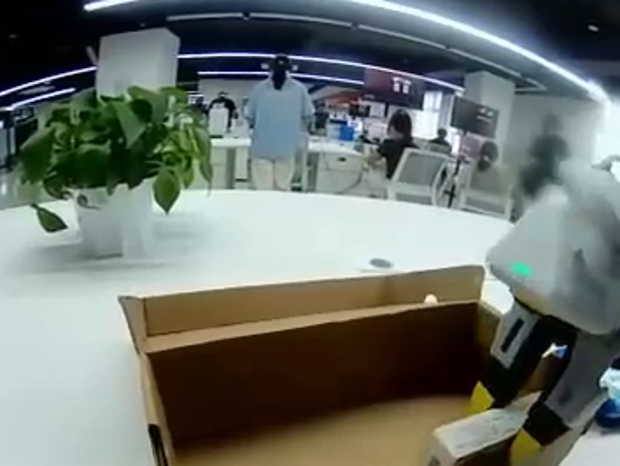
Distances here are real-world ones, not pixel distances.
Straight-line distance, point 20,225 to point 209,358: 91.3cm.
The distance between the lens and point 126,433 is 23.5cm.
From the lens, point 209,358 is about 22.5cm away.
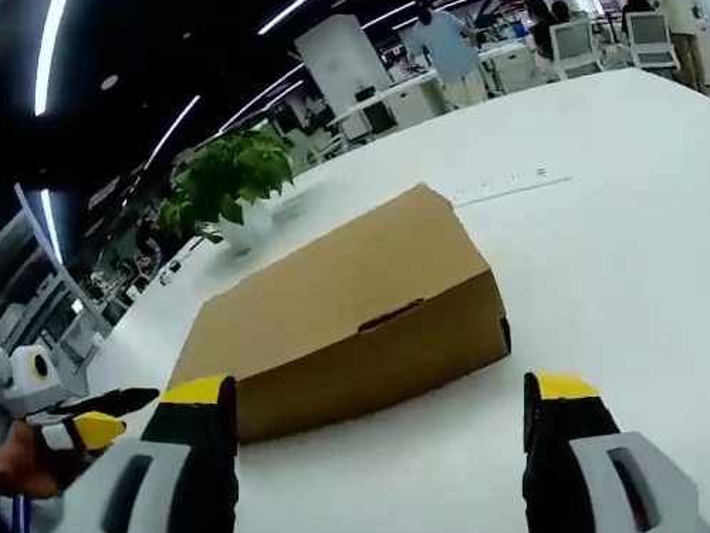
Straight-line distance, point 213,186 to point 371,483: 62.6cm.
The distance between the lens and point 409,221 is 23.1cm.
From the lens, point 563,66 is about 143.3cm away.
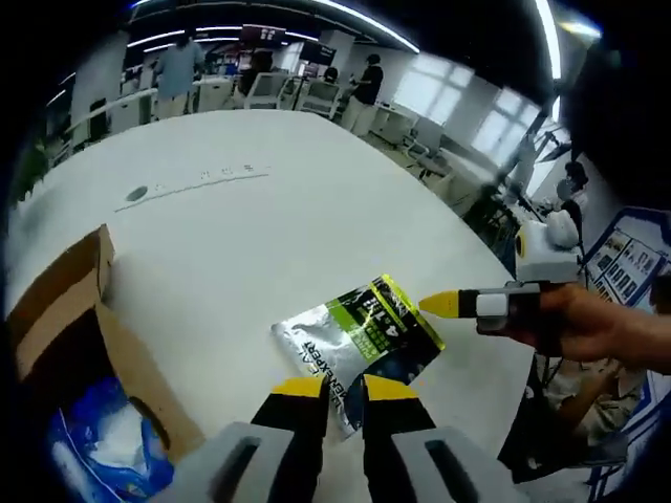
Straight-line distance, point 247,151 to point 437,102: 442.4cm.
The distance between the lens and point 437,102 is 299.8cm.
From the lens, point 266,341 is about 18.4cm away.
